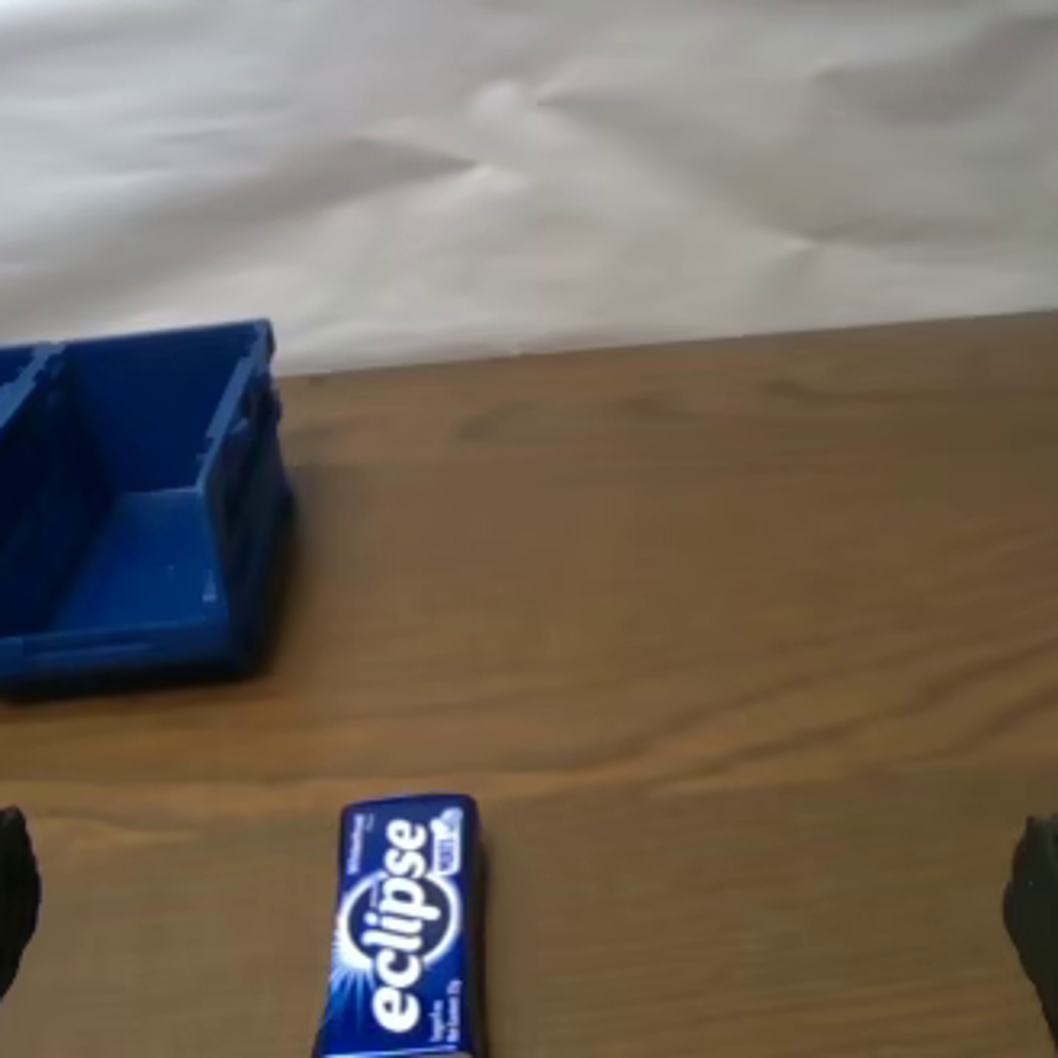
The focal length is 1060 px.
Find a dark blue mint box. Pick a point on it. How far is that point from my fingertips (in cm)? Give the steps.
Where the fingertips would meet: pixel (534, 813), depth ≈ 9.9 cm
Dark blue mint box: pixel (413, 869), depth ≈ 27.4 cm
Forward = object depth - fingertip depth = 27.4 - 9.9 = 17.5 cm
Right of the fingertips ≈ -3.1 cm
Down from the fingertips ≈ 6.9 cm
Straight-line distance = √(forward² + right² + down²) = √(17.5² + (-3.1)² + 6.9²) = 19.1 cm
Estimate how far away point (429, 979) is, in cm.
24.6
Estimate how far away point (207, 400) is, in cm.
47.7
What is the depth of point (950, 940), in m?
0.272
